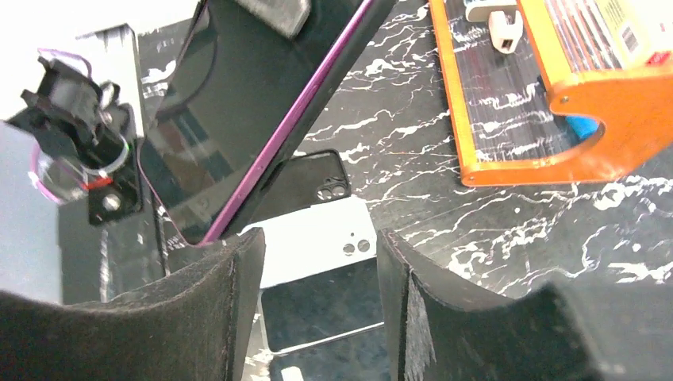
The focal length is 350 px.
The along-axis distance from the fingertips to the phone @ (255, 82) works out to 3.7 centimeters.
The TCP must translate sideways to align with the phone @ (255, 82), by 2.3 centimeters left.
